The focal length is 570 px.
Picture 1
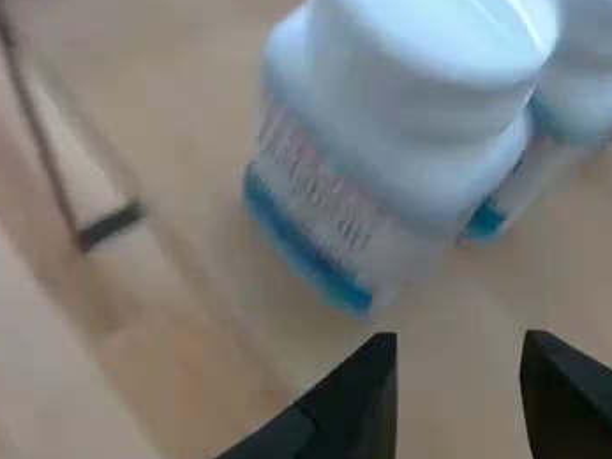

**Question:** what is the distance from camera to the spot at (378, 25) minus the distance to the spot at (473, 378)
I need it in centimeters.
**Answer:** -6cm

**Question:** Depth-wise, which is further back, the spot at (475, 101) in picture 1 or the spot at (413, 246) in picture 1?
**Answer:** the spot at (413, 246) in picture 1

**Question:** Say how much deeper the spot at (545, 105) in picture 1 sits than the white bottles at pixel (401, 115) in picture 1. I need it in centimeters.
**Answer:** 2cm

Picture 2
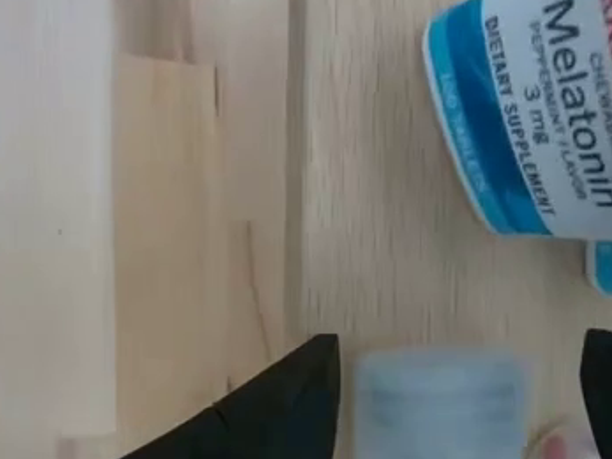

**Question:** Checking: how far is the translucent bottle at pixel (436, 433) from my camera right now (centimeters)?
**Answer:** 12cm

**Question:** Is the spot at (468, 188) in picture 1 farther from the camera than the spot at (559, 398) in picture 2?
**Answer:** no

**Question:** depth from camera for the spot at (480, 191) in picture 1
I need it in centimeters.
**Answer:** 11cm

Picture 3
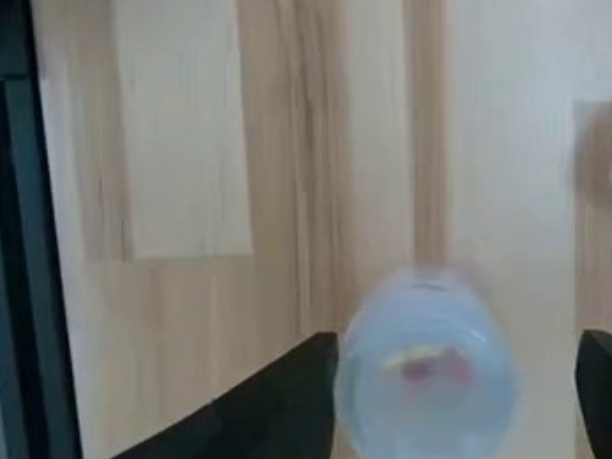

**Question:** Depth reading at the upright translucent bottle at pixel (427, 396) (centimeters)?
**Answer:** 10cm

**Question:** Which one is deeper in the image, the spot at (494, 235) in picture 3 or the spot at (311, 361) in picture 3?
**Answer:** the spot at (494, 235) in picture 3

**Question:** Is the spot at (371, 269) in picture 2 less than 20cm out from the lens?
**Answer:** yes

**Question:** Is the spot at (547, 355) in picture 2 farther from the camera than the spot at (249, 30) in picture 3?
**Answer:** no

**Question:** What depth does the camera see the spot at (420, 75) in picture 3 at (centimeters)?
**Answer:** 15cm

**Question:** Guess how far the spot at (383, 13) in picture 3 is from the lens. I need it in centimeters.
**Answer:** 15cm

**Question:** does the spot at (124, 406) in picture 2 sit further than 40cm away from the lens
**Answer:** no

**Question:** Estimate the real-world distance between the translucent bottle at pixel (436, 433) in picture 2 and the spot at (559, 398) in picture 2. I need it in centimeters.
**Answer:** 4cm

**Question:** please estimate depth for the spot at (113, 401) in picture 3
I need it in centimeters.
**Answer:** 18cm

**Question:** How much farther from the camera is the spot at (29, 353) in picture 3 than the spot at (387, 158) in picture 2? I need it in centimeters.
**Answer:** 7cm

